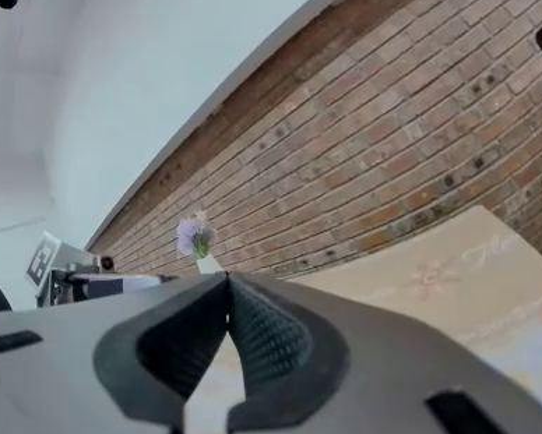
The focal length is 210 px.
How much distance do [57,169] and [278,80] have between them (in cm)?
272.4

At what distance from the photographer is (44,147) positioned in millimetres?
1824

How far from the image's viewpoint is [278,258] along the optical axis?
0.906 metres

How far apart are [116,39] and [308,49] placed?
1.094 metres

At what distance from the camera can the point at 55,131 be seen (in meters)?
1.471

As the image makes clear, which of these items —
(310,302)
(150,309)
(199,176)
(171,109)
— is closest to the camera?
(150,309)

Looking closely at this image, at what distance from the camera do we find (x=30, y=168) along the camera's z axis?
1.866 m

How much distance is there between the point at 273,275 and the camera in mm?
945

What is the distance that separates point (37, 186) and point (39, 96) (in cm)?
149.1

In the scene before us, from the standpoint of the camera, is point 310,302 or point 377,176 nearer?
point 310,302

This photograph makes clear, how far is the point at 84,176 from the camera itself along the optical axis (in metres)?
1.304

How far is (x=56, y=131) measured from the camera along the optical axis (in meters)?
1.444

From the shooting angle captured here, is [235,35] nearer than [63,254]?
No

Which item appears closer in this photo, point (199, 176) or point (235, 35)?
point (235, 35)

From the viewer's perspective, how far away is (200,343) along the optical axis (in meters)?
0.091

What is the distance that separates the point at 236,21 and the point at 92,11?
4.677ft

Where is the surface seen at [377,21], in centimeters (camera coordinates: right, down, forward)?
(36.9, -56.9, 46.3)

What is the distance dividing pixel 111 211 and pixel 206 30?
51.88 inches

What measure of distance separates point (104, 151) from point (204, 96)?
37.09 inches

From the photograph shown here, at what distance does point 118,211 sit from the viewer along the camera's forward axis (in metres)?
1.276

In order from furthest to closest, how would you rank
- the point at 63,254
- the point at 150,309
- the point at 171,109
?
the point at 171,109 → the point at 63,254 → the point at 150,309

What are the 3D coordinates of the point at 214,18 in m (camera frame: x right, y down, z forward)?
(-0.169, -0.684, 0.512)

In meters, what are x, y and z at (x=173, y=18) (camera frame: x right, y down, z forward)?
(-0.368, -0.802, 0.557)
